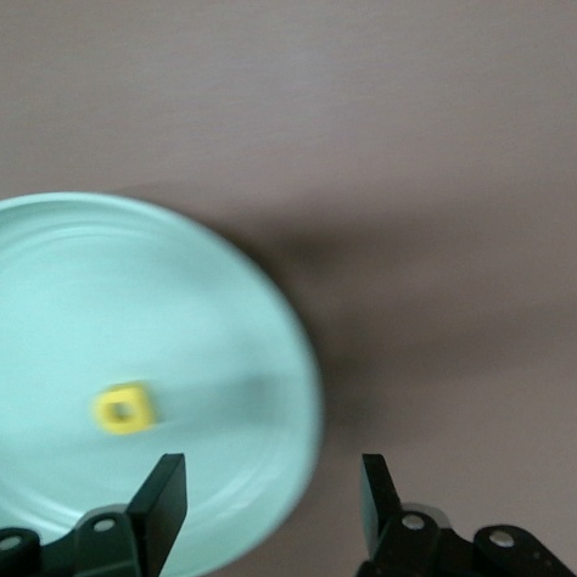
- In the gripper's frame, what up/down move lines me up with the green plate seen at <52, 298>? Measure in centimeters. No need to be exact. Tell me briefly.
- The gripper should go 6 centimeters up.
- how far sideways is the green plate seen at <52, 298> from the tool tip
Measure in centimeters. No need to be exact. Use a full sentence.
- The horizontal offset in the image from the tool tip to the green plate seen at <52, 298> is 10 centimeters to the left.
